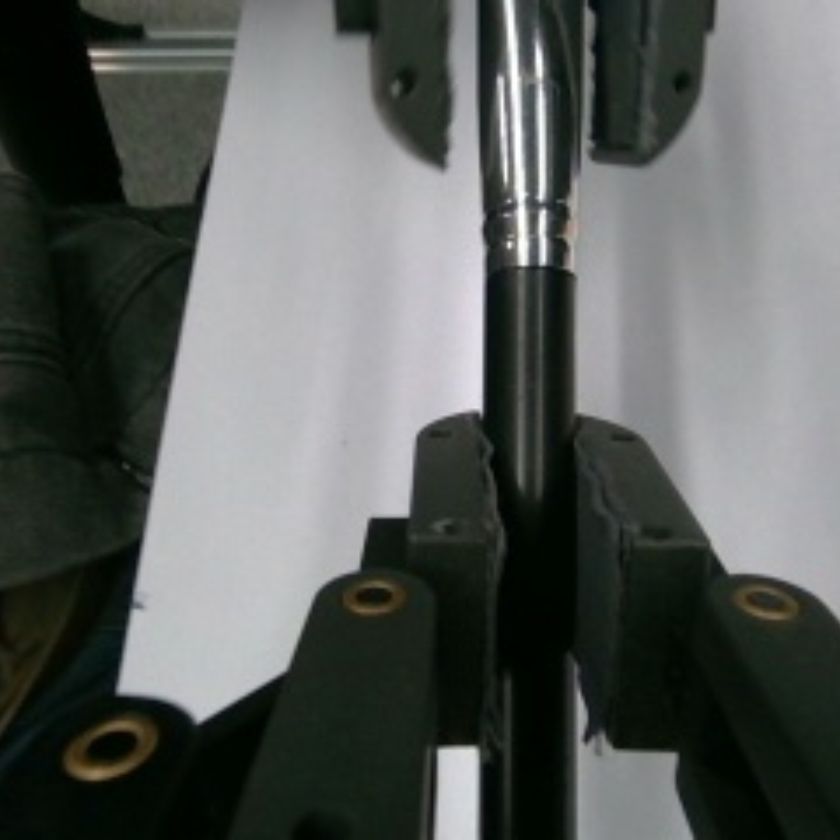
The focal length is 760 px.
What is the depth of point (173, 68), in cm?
105.7
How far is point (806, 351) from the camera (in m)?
0.19
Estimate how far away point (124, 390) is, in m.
0.27
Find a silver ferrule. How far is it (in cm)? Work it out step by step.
Position in the image: (516, 243)
Edges: (481, 136), (579, 136)
Size in the image = 579 - 481 = 98 px
Actual size ≈ 1.2 cm
Distance = focal length × actual size / size in the image = 760 × 1.2 / 98 = 9.3 cm
